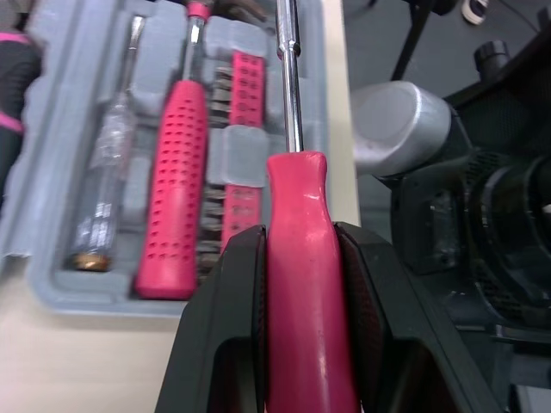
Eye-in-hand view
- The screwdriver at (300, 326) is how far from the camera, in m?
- 0.070 m
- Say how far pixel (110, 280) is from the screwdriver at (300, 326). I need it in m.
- 0.091 m
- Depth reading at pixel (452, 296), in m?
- 0.225 m
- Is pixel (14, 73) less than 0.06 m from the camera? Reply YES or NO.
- NO
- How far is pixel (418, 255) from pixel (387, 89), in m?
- 0.162 m
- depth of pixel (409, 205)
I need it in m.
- 0.278 m
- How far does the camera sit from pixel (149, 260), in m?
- 0.134 m
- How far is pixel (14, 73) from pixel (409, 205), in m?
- 0.267 m
